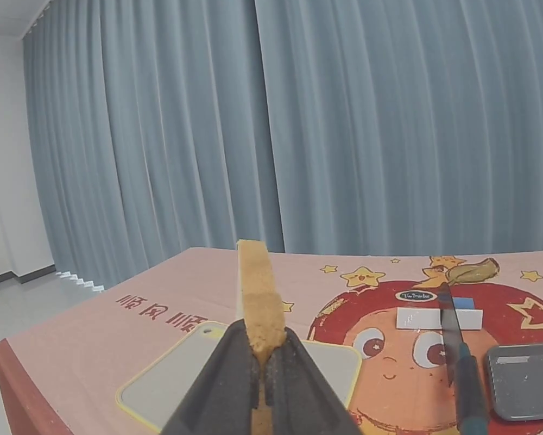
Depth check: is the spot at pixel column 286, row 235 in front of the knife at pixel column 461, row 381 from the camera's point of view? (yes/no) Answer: no
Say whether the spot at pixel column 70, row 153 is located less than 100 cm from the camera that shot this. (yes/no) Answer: no
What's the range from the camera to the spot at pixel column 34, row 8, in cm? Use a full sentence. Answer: The spot at pixel column 34, row 8 appears at a camera distance of 184.4 cm.
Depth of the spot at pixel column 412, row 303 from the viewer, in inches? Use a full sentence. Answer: Seen from the camera, the spot at pixel column 412, row 303 lies at a depth of 16.3 in.
